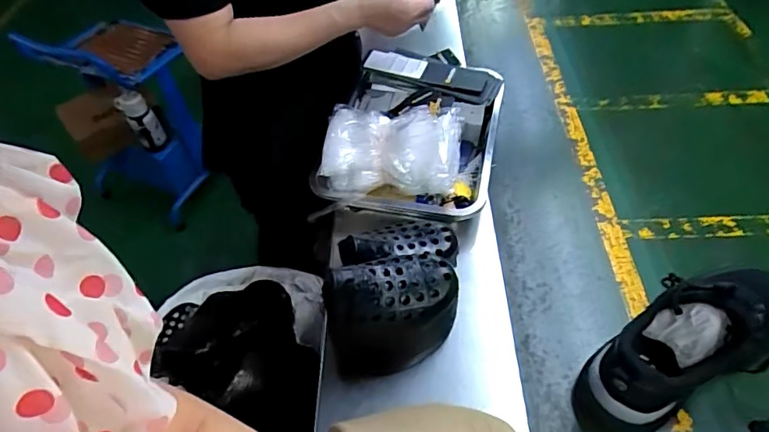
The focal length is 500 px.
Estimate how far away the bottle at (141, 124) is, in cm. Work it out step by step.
Edges: (121, 88), (164, 148)
Actual size ≈ 22.6 cm
Apparent size = √((164 − 121)² + (148 − 88)²) = 74 px
Depth = focal length × actual size / apparent size = 500 × 22.6 / 74 = 152.7 cm
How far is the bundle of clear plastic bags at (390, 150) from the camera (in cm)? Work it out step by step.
Edges: (322, 150), (459, 150)
Actual size ≈ 20.0 cm
Apparent size = 459 − 322 = 137 px
Depth = focal length × actual size / apparent size = 500 × 20.0 / 137 = 73.0 cm
